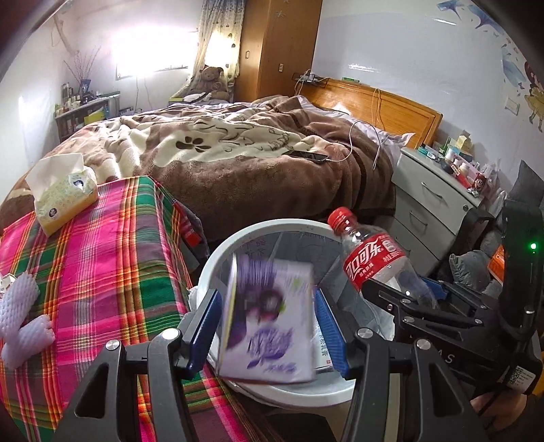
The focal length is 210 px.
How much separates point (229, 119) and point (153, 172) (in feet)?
2.28

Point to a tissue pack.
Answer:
(64, 193)

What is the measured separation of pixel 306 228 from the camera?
30.1 cm

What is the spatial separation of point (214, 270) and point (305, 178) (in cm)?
47.2

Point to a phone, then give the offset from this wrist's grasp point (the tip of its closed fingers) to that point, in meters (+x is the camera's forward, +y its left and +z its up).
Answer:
(307, 156), offset (0.561, -0.133, 0.326)

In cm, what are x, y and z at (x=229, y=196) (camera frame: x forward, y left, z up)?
(51.9, 10.3, 10.8)

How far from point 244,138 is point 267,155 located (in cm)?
13.3

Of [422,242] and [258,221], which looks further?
[422,242]

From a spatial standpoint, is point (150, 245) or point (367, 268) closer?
point (367, 268)

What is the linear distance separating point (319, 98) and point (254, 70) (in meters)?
0.70

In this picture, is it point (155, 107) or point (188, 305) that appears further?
point (155, 107)

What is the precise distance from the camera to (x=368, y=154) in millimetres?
746

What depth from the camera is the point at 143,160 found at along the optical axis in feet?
1.79

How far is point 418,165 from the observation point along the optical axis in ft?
2.06

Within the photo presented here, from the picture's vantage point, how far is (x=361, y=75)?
3.703 feet

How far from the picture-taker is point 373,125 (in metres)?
1.10

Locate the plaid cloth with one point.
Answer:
[101,258]

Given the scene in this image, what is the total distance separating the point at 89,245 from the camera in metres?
0.21

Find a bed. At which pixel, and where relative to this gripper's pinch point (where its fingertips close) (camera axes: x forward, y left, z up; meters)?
(237, 149), offset (0.544, 0.111, 0.343)

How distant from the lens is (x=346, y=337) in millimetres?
74

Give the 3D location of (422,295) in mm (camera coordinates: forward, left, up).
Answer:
(133, -124, -47)
